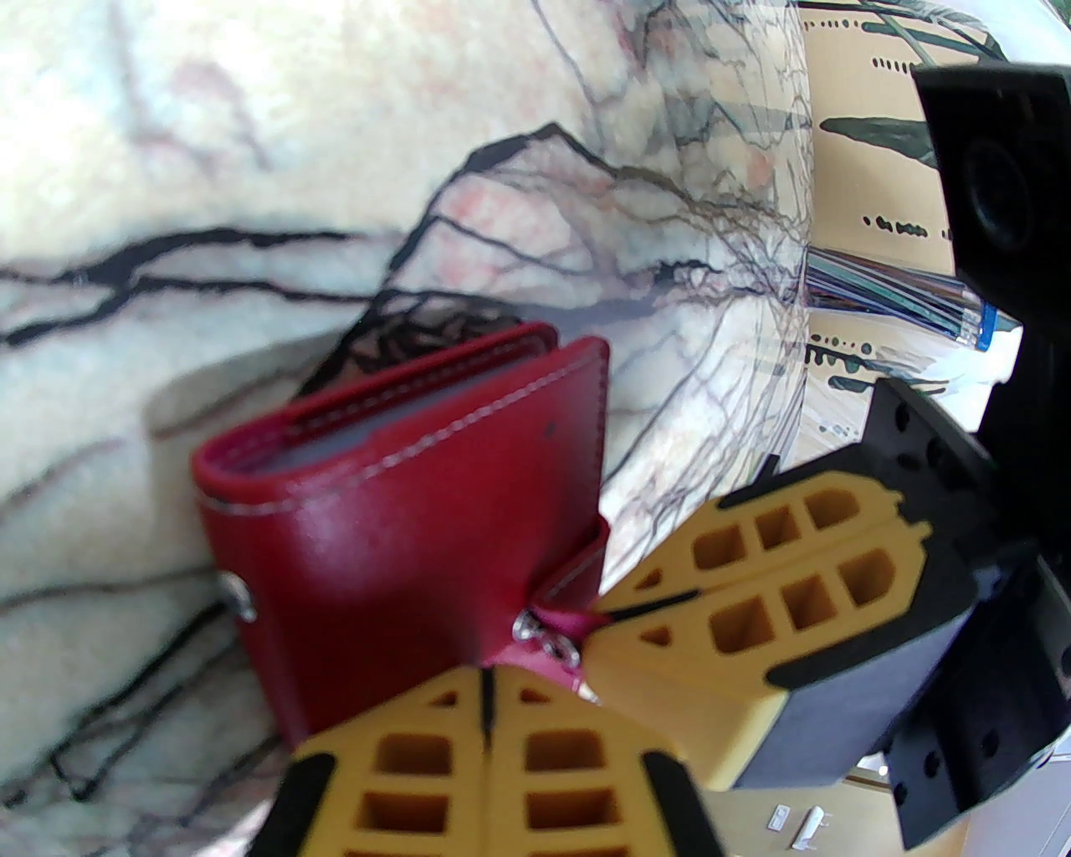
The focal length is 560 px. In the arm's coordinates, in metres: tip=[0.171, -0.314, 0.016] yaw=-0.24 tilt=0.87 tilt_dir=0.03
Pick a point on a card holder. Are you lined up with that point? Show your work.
Card holder: at (385, 522)
Where the gripper would land, going straight down: (410, 643)
Error right in the image: about -0.019 m
Error up in the image: about 0.039 m
Image right, in the arm's axes = (cos(yaw), sin(yaw)) = (cos(-0.24), sin(-0.24)) = (0.971, -0.238)
Image up, in the arm's axes = (-sin(yaw), cos(yaw)) = (0.238, 0.971)
Move = error right * image right + error up * image up = -0.019 * (0.971, -0.238) + 0.039 * (0.238, 0.971) = (-0.009, 0.042) m
Goal = tip + move = (0.171, -0.314) + (-0.009, 0.042) = (0.162, -0.272) m
Length of the move = sqrt((-0.009)^2 + 0.042^2) = 0.043 m
Lined up (within 0.02 m)? 0.043 >= 0.02, so no
